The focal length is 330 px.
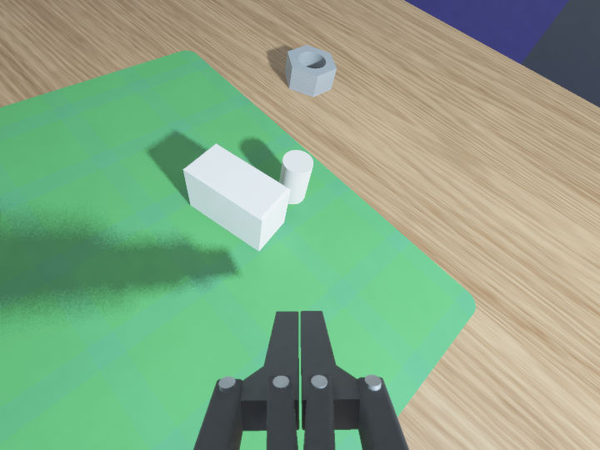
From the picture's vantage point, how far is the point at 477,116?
308 millimetres

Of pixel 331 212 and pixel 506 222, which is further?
pixel 506 222

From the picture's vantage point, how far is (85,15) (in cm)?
29.8

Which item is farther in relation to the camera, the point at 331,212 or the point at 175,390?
the point at 331,212

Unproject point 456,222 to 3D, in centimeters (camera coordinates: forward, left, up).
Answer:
(23.4, -11.1, 0.1)

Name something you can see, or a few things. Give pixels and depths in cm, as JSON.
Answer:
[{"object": "block", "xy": [237, 196], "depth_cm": 17.3}, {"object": "nut", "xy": [308, 77], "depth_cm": 27.2}, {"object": "cap", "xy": [296, 174], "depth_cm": 19.5}]

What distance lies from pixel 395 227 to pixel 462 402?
0.11 meters

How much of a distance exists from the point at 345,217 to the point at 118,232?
13.9 cm

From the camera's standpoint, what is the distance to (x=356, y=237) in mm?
214

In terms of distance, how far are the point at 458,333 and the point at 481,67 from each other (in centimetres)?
30.6

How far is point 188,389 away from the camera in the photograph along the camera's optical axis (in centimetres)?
15.4

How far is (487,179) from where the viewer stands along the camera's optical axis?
0.26m

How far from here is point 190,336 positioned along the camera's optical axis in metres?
0.17

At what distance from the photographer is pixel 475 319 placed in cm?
19.6

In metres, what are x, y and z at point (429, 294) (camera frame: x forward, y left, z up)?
(0.200, -0.079, -0.042)

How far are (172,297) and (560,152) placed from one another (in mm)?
342

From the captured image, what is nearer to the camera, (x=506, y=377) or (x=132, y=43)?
(x=506, y=377)

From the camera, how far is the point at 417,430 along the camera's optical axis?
0.525ft
